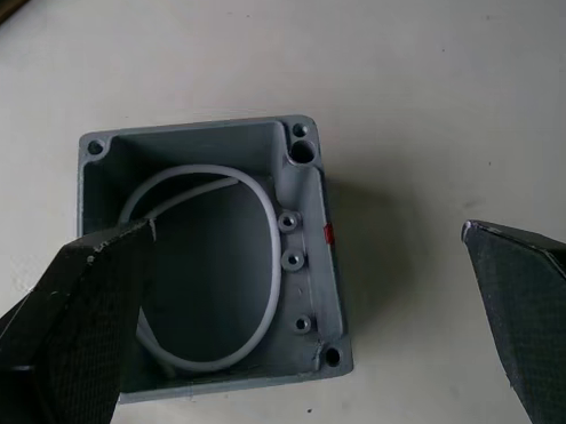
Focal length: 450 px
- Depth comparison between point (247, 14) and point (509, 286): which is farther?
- Point (247, 14)
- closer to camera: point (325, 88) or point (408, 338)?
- Point (408, 338)
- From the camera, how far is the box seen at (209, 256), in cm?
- Around 16.6cm
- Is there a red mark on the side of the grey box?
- Yes, there is.
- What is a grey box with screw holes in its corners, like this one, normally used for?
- It is normally used to house and protect electrical parts or wiring.
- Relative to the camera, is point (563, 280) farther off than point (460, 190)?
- No
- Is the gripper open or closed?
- The gripper is open, with its two fingers spread apart.
